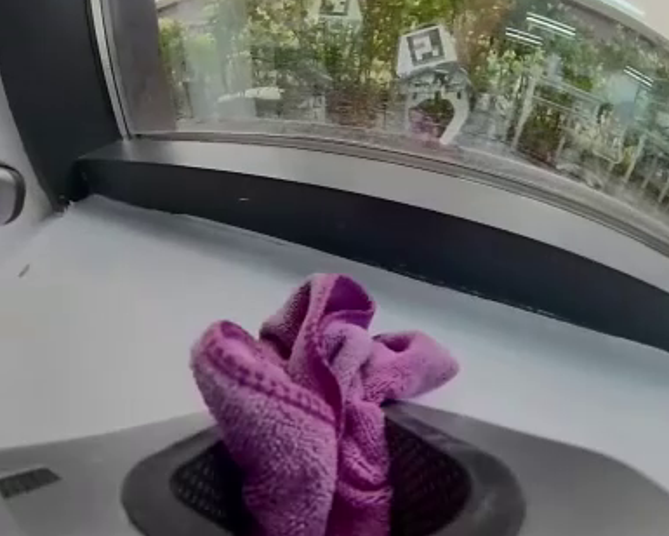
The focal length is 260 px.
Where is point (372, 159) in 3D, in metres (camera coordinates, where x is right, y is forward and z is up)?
(0.030, 0.194, 0.084)

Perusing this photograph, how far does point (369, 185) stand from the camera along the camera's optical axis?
0.524 feet

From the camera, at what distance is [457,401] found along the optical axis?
0.116 metres

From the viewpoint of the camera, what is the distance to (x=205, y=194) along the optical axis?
19.4cm

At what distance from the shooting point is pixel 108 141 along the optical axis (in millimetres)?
263

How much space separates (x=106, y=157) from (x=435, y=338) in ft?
1.161

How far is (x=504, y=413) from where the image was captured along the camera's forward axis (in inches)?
4.31

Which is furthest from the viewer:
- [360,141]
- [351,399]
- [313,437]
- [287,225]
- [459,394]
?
[360,141]

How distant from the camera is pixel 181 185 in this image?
19.7 cm

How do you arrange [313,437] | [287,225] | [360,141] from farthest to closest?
[360,141] > [287,225] > [313,437]

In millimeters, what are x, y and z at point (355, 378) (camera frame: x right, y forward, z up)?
(7, 87, -38)

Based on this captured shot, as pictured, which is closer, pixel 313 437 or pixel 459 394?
pixel 313 437

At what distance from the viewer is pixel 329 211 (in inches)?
6.53

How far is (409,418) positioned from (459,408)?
0.052 meters

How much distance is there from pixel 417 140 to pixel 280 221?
0.134 m

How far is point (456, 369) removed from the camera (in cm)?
11.4

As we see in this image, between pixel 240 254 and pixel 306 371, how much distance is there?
5.11 inches

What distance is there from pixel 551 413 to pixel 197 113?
41.3 cm

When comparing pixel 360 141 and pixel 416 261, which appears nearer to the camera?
pixel 416 261

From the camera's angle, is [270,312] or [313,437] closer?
[313,437]

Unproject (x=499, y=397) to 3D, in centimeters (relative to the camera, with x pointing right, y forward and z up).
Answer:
(8.5, 11.6, -6.7)

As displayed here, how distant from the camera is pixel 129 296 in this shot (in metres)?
0.153

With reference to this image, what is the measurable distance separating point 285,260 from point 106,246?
0.172 meters
